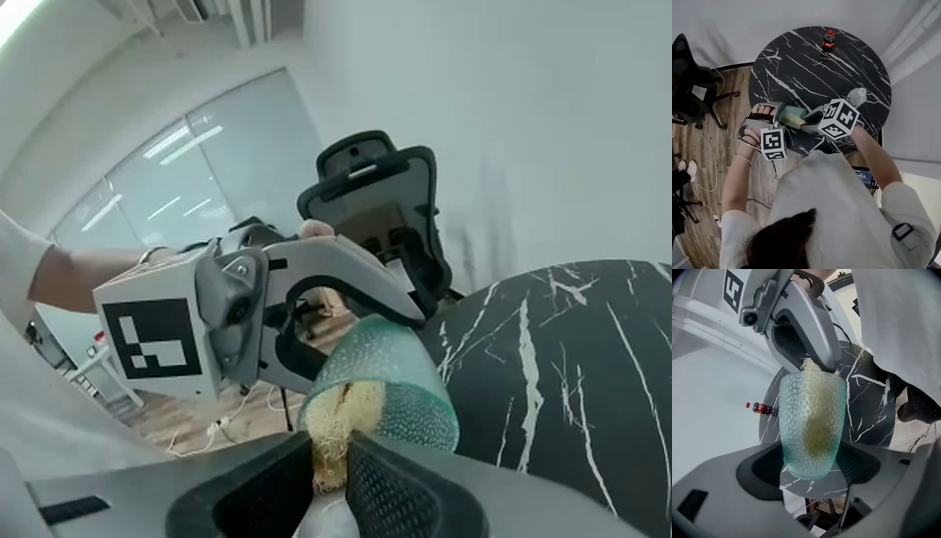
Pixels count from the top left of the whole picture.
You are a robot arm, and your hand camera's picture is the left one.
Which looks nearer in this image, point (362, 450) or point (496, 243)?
point (362, 450)

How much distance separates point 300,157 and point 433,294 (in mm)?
2000

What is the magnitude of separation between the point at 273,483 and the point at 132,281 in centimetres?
11.7

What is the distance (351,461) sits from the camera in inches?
3.32

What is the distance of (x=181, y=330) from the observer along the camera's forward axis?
4.46 inches

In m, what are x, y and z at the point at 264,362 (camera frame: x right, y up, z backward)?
(-0.053, -0.068, -0.161)

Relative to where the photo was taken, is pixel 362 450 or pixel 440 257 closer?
pixel 362 450

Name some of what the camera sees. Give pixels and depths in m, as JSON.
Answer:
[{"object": "sponge", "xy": [336, 427], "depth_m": 0.093}]

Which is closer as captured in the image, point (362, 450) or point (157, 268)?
point (362, 450)

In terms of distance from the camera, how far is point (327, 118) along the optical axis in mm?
2132

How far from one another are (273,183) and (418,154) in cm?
191.0

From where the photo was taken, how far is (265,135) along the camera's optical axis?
228.0cm

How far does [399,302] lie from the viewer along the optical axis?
14.3 cm

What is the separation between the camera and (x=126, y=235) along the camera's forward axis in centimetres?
232.7

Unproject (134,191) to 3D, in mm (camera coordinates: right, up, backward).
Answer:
(-2267, 992, -2234)

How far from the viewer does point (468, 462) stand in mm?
55

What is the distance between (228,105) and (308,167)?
1062 mm

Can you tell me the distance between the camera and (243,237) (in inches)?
6.43
